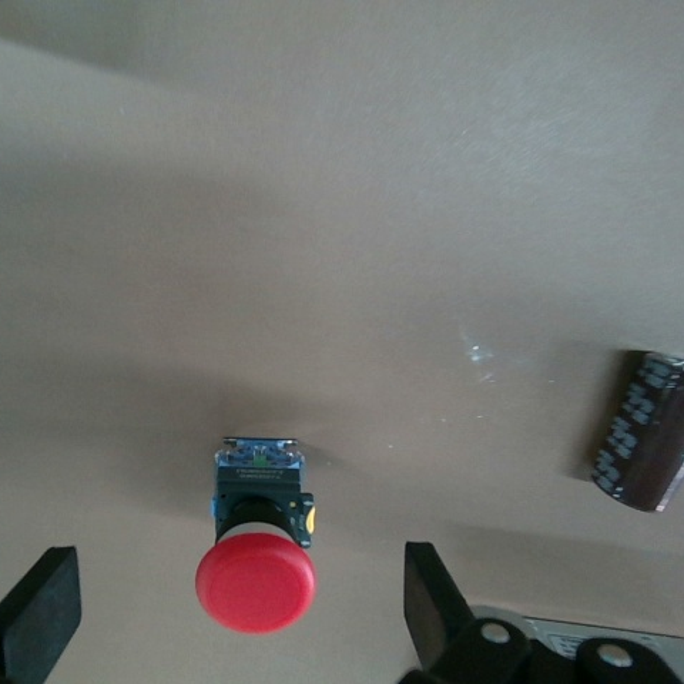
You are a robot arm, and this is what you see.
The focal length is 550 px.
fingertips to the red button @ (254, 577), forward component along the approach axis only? About 0.8cm.
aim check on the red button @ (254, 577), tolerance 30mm Yep.
